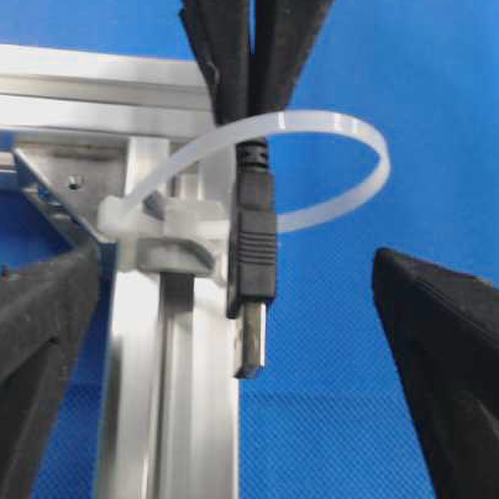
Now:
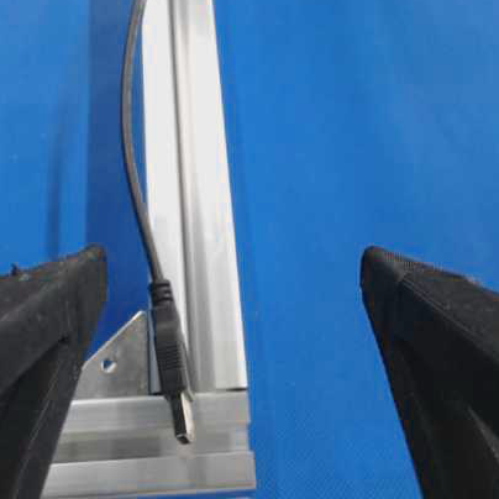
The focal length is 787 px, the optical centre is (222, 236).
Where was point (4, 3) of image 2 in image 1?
out of view
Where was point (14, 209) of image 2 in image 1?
out of view
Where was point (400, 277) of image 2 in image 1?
on the gripper
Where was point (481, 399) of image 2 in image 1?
on the gripper
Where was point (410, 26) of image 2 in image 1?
out of view
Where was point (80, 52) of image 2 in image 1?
out of view
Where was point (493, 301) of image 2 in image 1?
on the gripper
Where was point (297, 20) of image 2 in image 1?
out of view
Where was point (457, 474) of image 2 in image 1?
on the gripper
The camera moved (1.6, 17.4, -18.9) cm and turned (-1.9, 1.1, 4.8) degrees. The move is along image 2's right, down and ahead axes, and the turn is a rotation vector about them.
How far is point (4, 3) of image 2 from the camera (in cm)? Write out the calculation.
In image 1: out of view, so can't triangulate
Depth ≈ 34.9 cm
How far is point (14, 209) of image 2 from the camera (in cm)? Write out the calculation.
In image 1: out of view, so can't triangulate
Depth ≈ 28.2 cm
